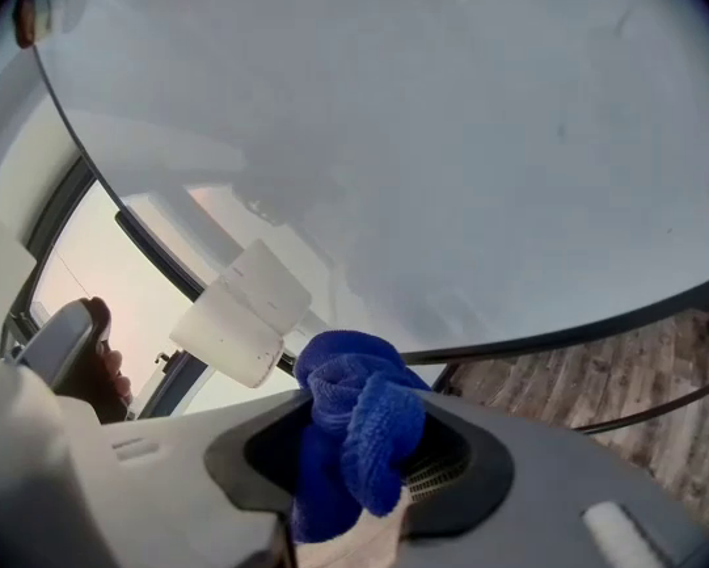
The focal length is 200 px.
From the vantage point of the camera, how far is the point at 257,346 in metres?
0.192

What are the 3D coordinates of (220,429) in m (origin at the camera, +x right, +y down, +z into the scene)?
(-0.047, 0.051, 0.053)

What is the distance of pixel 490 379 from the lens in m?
0.796

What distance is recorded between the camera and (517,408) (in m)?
0.607

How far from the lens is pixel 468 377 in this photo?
87.9 cm

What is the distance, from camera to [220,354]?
0.172m

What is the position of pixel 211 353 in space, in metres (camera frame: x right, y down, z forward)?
(-0.144, 0.069, 0.168)

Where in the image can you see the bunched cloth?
(359, 415)

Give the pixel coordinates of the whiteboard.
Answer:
[464, 127]

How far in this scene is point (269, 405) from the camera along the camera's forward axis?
0.250ft

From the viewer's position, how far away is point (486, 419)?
2.34 inches

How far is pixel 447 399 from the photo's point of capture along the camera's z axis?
81 mm
